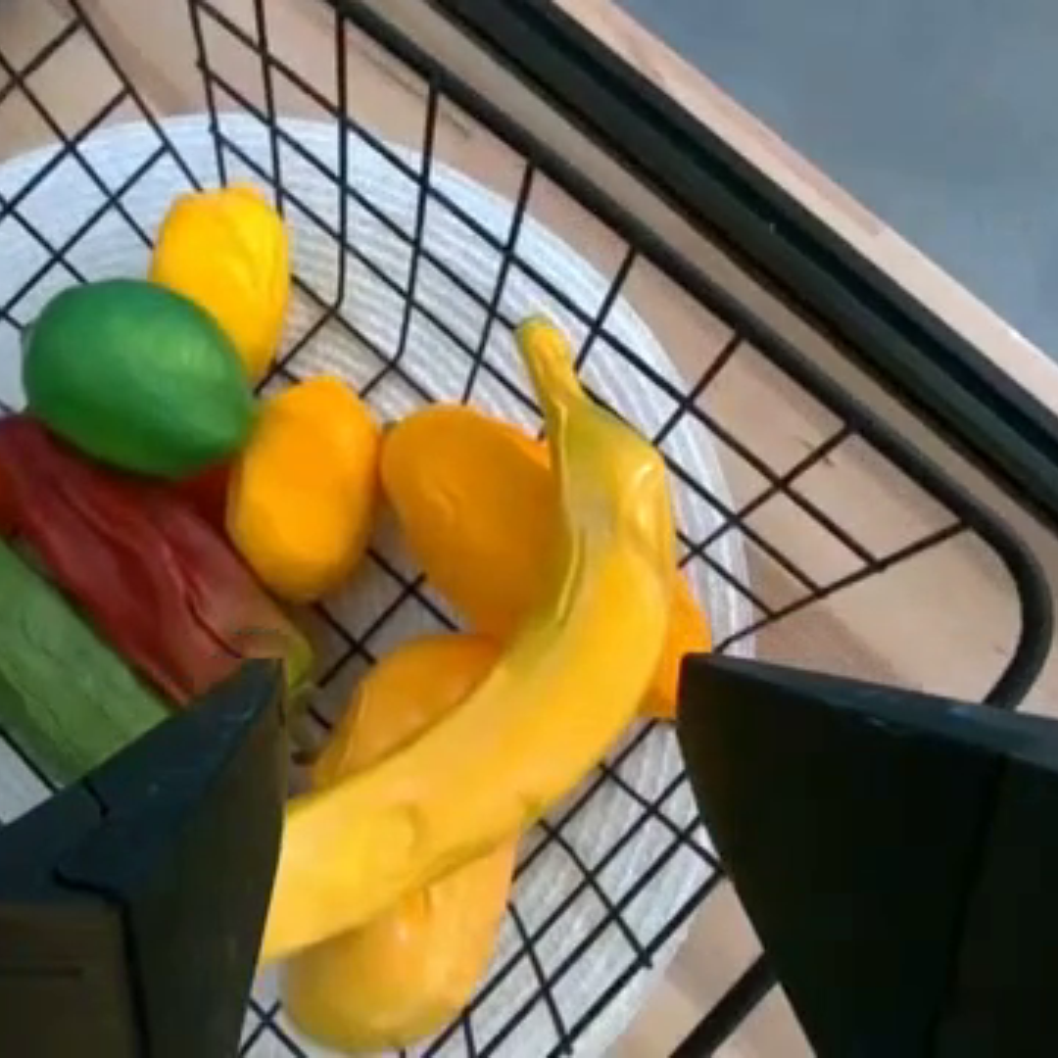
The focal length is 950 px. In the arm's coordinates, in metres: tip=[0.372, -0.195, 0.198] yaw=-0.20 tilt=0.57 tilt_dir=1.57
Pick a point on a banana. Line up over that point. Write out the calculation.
Banana: pixel (545, 692)
Spot straight below the gripper: (500, 709)
Gap right in the image ≈ 0.009 m
Gap up in the image ≈ 0.004 m
Image right, in the arm's axes = (cos(yaw), sin(yaw)) = (cos(-0.20), sin(-0.20)) = (0.980, -0.199)
Image up, in the arm's axes = (-sin(yaw), cos(yaw)) = (0.199, 0.980)
Move = gap right × image right + gap up × image up = 0.009 × (0.980, -0.199) + 0.004 × (0.199, 0.980) = (0.010, 0.002) m
Goal = tip + move = (0.372, -0.195) + (0.010, 0.002) = (0.382, -0.193) m
Length of the move = √(0.010² + 0.002²) = 0.010 m
Lined up before moving (within 0.02 m)? 0.010 < 0.02, so yes
